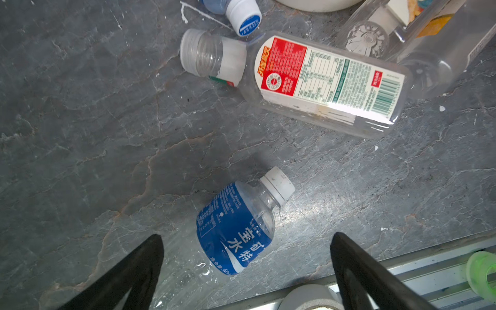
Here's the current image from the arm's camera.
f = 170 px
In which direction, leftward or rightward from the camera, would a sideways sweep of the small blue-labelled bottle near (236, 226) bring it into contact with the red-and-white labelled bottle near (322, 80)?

rightward

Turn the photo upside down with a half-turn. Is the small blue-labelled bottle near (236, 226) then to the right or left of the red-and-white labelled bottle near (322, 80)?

right

